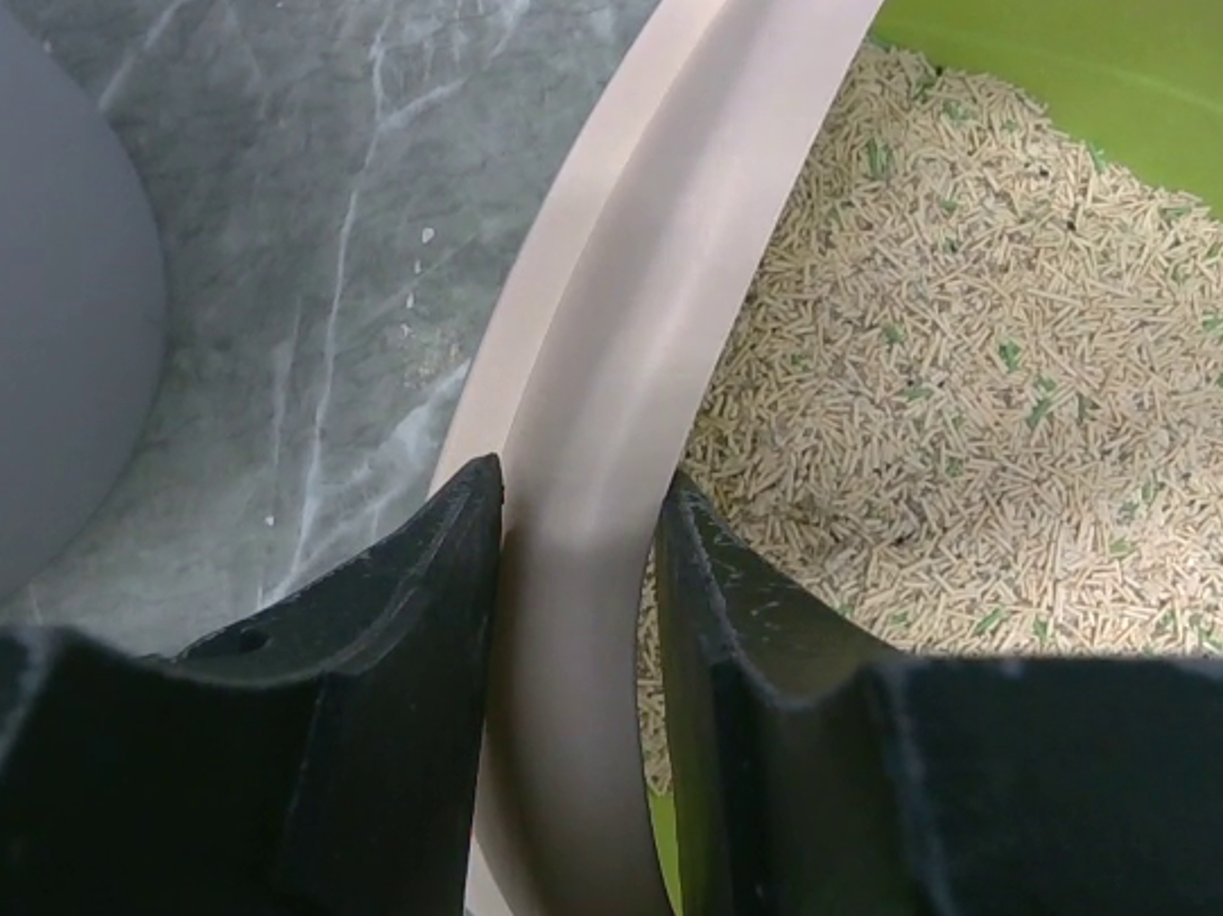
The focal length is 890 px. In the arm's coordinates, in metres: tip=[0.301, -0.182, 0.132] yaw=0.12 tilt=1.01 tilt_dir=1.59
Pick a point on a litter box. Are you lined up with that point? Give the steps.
Litter box: at (1178, 39)
Spot straight below the gripper: (585, 484)
Offset right in the image ≈ 0.180 m
Offset up in the image ≈ 0.131 m
Image right, in the arm's axes = (cos(yaw), sin(yaw)) = (cos(0.12), sin(0.12)) = (0.993, 0.120)
Image up, in the arm's axes = (-sin(yaw), cos(yaw)) = (-0.120, 0.993)
Move = offset right * image right + offset up * image up = 0.180 * (0.993, 0.120) + 0.131 * (-0.120, 0.993) = (0.163, 0.152) m
New position = tip + move = (0.301, -0.182) + (0.163, 0.152) = (0.464, -0.030) m
Length of the move = sqrt(0.163^2 + 0.152^2) = 0.223 m
Lined up (within 0.02 m)? 0.223 >= 0.02, so no
